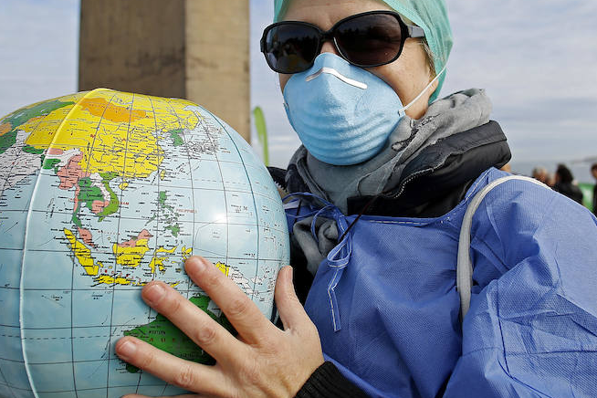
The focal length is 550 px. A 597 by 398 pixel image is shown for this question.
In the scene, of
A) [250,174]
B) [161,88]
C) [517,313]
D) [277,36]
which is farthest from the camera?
[161,88]

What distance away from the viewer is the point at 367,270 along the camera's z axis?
3.98ft

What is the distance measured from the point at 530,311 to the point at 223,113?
5552 millimetres

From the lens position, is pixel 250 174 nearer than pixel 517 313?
No

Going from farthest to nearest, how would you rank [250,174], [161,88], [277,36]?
[161,88] > [277,36] > [250,174]

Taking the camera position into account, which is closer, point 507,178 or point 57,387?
point 57,387

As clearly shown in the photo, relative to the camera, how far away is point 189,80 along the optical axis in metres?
6.05

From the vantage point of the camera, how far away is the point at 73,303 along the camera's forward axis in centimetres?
98

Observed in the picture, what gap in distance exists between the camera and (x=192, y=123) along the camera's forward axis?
119cm

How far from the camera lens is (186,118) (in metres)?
1.19

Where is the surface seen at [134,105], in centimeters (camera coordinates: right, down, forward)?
(-36, -20, 118)

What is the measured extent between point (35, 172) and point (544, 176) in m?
10.9

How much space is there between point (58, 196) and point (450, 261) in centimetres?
79

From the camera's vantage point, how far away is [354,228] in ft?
4.37

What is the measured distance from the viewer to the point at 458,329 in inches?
43.9

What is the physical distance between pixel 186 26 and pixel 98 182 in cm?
547

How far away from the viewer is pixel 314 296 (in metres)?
1.28

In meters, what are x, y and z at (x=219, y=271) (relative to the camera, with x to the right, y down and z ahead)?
(-0.15, 0.14, 1.04)

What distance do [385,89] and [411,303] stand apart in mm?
559

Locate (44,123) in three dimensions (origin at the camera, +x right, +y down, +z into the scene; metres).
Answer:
(-0.53, -0.16, 1.11)

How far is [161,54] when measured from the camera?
658cm

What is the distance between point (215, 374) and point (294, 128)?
0.71 metres

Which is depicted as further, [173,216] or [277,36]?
[277,36]
